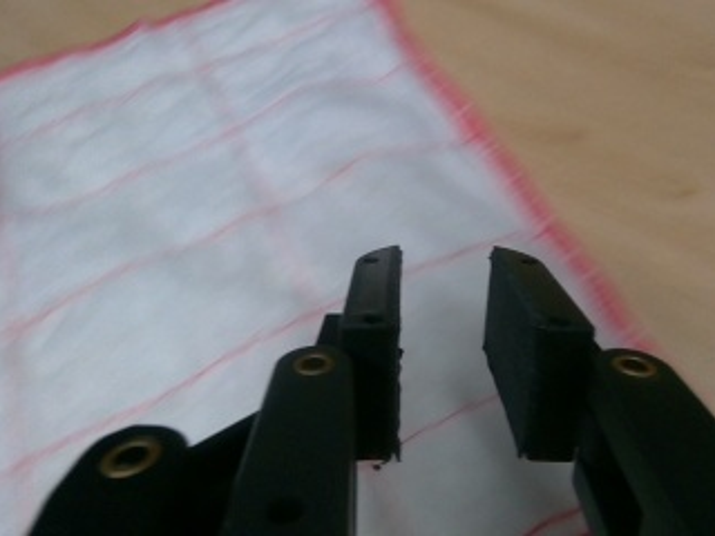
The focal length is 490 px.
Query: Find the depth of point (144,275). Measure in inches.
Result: 6.8 in
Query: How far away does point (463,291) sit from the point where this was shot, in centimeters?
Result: 15.0 cm
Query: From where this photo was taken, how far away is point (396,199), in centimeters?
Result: 17.0 cm
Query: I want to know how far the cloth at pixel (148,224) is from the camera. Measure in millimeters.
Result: 183 mm
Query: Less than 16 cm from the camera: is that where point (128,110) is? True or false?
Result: false
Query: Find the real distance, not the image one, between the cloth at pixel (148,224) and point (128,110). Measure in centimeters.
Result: 6.5 cm
